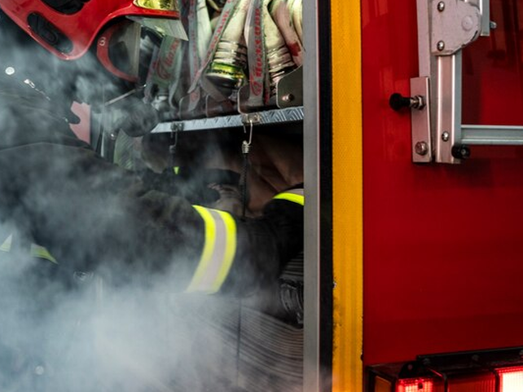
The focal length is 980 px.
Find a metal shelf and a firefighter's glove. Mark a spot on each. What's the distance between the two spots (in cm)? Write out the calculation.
Metal shelf: pixel (234, 120), depth: about 190.0 cm
Firefighter's glove: pixel (285, 226), depth: about 155.4 cm
Gap in the image plane: about 17.3 cm
Depth gap = 190.0 - 155.4 = 34.6 cm
Straight-line distance = sqrt(gap in the image plane^2 + depth gap^2) = sqrt(17.3^2 + 34.6^2) = 38.7 cm
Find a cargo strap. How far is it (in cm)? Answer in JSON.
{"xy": [262, 33], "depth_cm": 195.7}
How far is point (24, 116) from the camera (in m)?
1.549
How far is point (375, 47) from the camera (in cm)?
134.6
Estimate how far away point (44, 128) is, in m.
1.550
